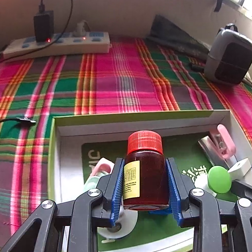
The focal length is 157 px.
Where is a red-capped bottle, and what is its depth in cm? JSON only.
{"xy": [145, 170], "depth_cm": 9.8}
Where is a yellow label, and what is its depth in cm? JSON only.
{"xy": [132, 179], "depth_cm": 9.5}
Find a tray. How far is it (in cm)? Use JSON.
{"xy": [103, 150], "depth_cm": 17.1}
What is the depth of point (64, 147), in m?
0.161
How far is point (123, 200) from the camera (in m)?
0.092
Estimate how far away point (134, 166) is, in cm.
10.1
